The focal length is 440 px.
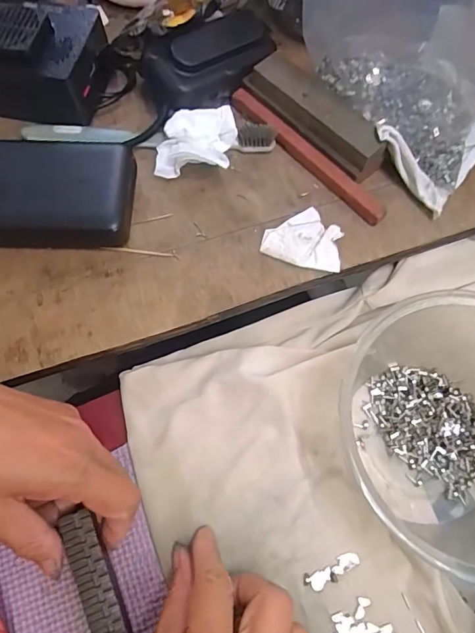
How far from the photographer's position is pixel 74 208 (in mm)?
286

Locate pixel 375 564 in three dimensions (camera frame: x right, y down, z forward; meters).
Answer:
(0.081, 0.146, 0.260)

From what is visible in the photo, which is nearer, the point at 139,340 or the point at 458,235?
the point at 139,340

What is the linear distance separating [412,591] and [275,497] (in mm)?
93

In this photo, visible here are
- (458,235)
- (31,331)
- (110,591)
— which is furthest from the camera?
(458,235)

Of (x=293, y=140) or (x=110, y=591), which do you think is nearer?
(x=110, y=591)

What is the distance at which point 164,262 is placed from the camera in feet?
0.988

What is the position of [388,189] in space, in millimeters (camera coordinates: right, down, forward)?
(110, -92, 322)

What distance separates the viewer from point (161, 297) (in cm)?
29.1

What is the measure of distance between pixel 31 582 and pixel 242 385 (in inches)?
6.58

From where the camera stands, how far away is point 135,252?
0.302 m

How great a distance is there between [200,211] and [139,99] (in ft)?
0.373

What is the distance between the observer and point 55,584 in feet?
0.843

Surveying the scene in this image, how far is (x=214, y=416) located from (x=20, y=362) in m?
0.126

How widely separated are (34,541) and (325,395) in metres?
0.183

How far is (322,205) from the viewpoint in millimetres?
317

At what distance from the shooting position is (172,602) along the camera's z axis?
229 millimetres

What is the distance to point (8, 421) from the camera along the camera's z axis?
214 millimetres

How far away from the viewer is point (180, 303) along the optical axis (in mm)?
288

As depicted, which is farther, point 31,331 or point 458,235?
point 458,235

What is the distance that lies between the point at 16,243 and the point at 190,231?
4.59 inches

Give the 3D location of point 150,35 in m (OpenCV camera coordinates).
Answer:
(-0.061, -0.197, 0.312)

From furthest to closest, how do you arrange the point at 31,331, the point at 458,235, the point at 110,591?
the point at 458,235, the point at 31,331, the point at 110,591
